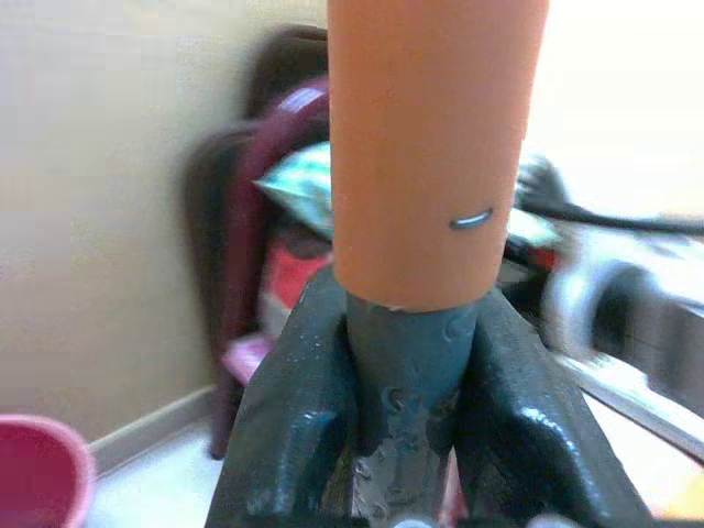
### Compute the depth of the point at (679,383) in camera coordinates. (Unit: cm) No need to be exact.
Around 17 cm

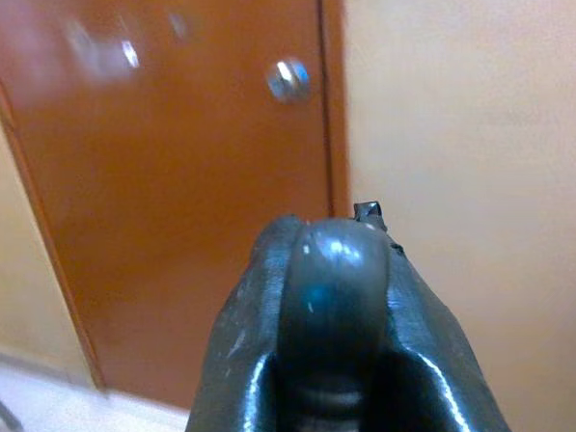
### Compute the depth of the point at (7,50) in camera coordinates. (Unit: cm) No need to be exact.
Around 87 cm

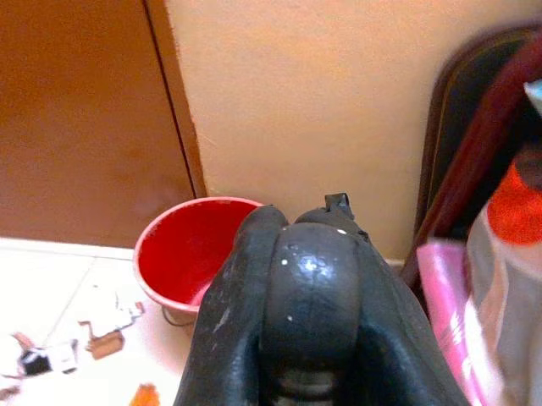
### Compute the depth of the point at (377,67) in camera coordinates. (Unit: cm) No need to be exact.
Around 52 cm

